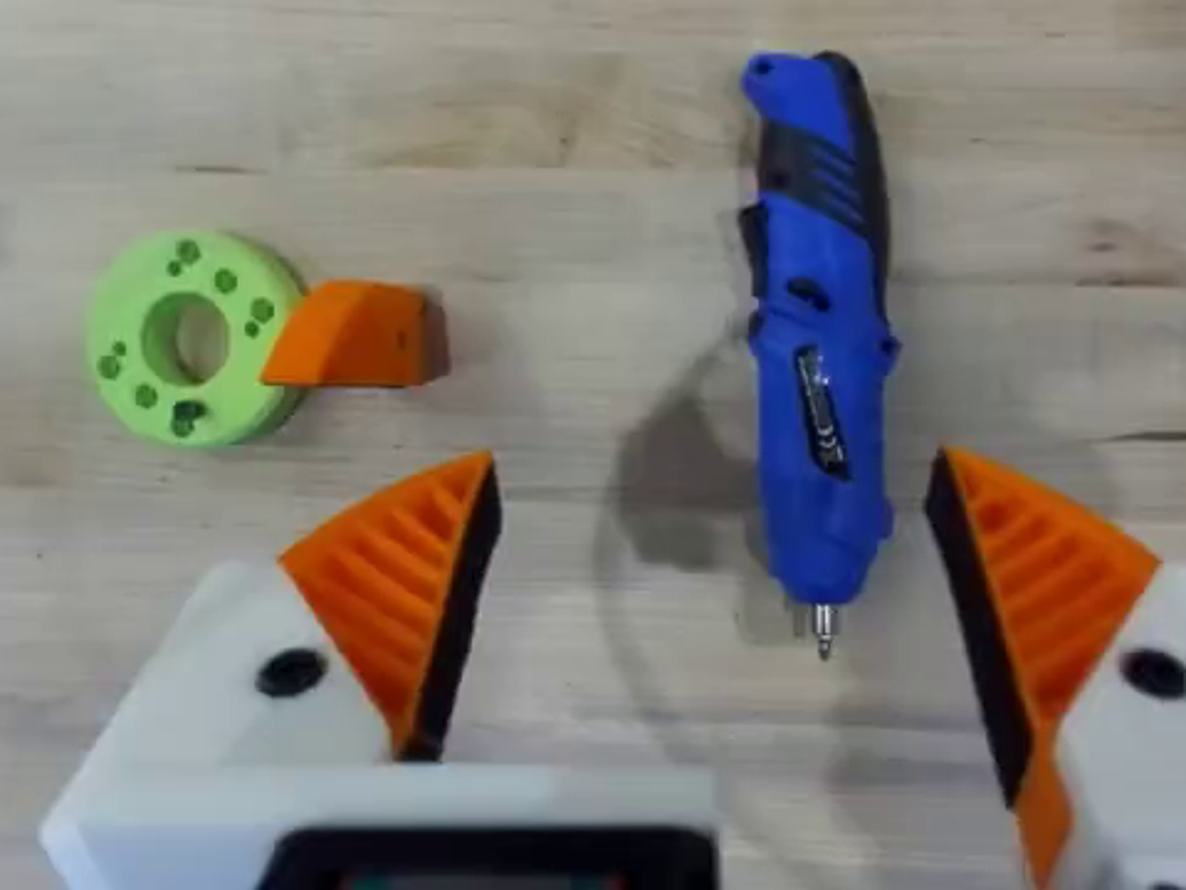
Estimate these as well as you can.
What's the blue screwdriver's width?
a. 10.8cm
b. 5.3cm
b.
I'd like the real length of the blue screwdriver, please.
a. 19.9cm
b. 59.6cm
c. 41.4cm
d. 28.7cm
a.
